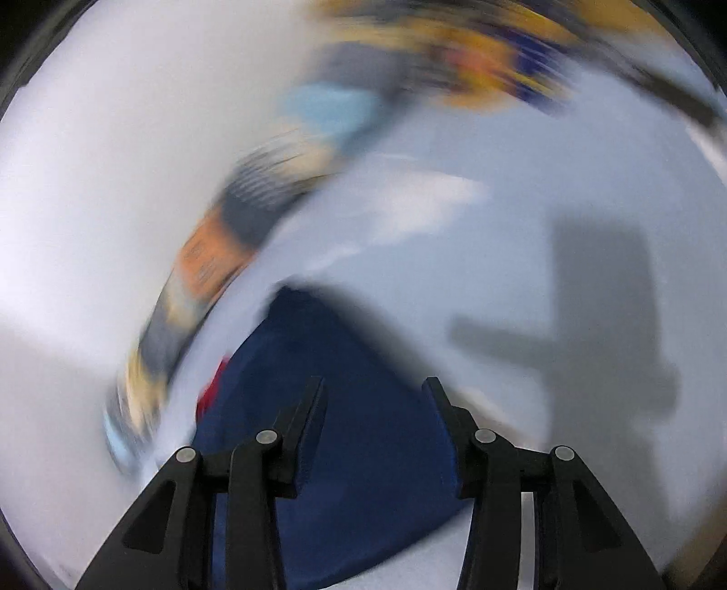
- Check which of the navy garment at (364, 431) and the surface at (465, 507) is farther from the camera. Reply in plain English.
- The navy garment at (364, 431), by depth.
- Of the surface at (531, 193) and the surface at (468, 430), which one is farther from the camera? Reply in plain English.
- Probably the surface at (531, 193).
- distance camera the surface at (364, 407)
In meters, please. Reply in plain English.
- The camera is 0.220 m from the surface at (364, 407).
